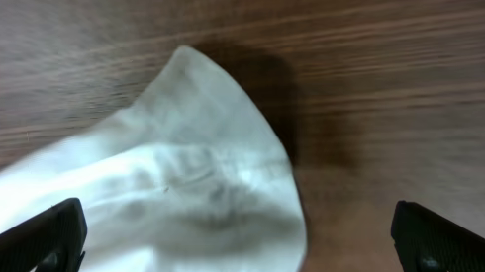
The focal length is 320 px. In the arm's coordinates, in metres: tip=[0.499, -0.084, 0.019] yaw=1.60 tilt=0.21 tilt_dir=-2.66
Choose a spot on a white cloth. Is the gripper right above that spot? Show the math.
White cloth: pixel (174, 171)
Going straight down, the gripper lands at: (251, 178)
Error right in the picture ≈ -0.029 m
Error up in the picture ≈ 0.001 m
Picture right, in the arm's axes = (cos(yaw), sin(yaw)) = (cos(1.60), sin(1.60)) = (-0.029, 1.000)
Picture up, in the arm's axes = (-sin(yaw), cos(yaw)) = (-1.000, -0.029)
Move = error right × picture right + error up × picture up = -0.029 × (-0.029, 1.000) + 0.001 × (-1.000, -0.029) = (0.000, -0.029) m
Goal = tip + move = (0.499, -0.084) + (0.000, -0.029) = (0.499, -0.113) m
Distance to move = √(0.000² + (-0.029)²) = 0.029 m
Lined up (within 0.02 m)? 0.029 ≥ 0.02, so no
